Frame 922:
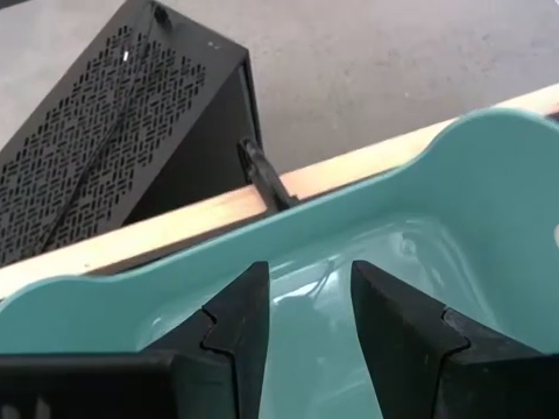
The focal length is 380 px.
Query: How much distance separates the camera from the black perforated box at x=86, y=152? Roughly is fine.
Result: about 58 cm
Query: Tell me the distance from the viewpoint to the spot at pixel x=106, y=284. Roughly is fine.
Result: about 18 cm
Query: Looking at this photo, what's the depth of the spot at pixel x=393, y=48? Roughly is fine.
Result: about 125 cm
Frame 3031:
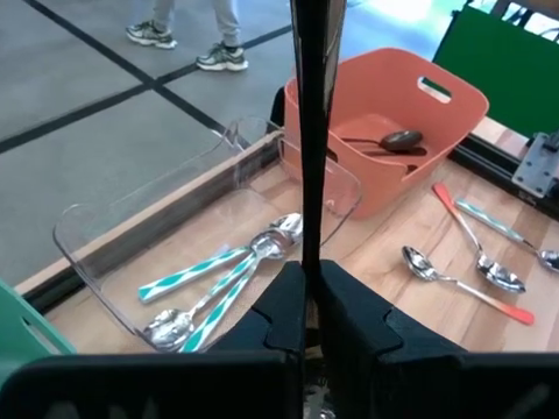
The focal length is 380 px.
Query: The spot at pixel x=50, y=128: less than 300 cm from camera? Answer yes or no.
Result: yes
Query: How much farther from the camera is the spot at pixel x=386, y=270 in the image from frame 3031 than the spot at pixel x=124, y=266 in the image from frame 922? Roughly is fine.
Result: 19 cm
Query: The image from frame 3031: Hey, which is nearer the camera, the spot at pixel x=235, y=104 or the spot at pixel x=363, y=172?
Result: the spot at pixel x=363, y=172
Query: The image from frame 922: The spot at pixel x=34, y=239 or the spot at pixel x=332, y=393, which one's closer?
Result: the spot at pixel x=332, y=393
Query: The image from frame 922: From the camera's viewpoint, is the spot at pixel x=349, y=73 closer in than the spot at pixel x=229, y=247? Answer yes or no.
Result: no
